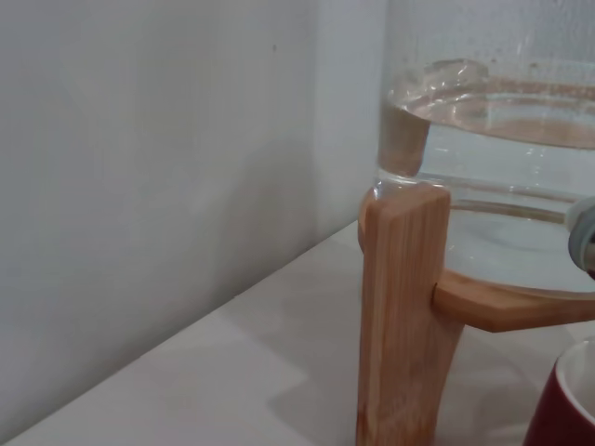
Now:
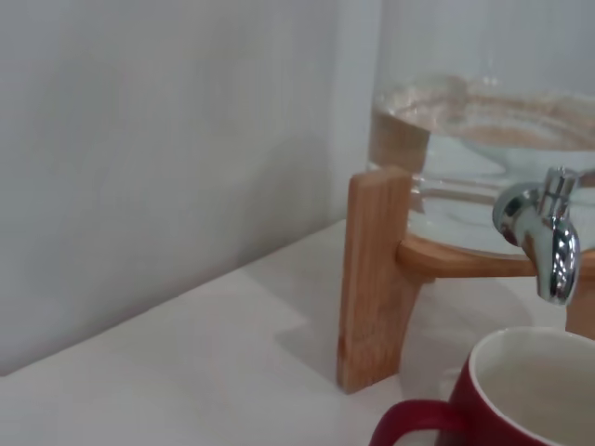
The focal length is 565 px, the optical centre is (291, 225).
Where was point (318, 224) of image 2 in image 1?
[306, 242]
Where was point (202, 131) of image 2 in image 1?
[156, 145]
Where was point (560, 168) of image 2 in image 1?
out of view
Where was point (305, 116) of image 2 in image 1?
[284, 116]
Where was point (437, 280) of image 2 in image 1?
hidden
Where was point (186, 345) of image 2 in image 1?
[155, 425]
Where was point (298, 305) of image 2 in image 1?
[295, 353]
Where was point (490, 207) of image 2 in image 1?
[563, 232]
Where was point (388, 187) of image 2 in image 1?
[420, 214]
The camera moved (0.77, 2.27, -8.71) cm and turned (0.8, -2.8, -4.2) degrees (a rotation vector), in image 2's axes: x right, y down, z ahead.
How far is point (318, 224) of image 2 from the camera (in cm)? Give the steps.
Same point in image 1: (306, 242)
Lens distortion: small
With the camera's turn undone = (306, 242) rotated by (-0.8, 2.8, 4.2) degrees = (332, 252)
Disparity in y = 252 - 224 = 28 px
Pixels from centre = 252 - 225 = 27 px
Depth = (focal length × move down - pixels from centre × move ahead) / disparity = (565 × 2.27 - 27 × (-8.71)) / 28 = (1282.55 - (-235.17)) / 28 = 1517.72 / 28 = 54.2 cm
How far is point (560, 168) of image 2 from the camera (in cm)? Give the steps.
Same point in image 1: out of view, so can't triangulate
Depth by eye ≈ 25.7 cm
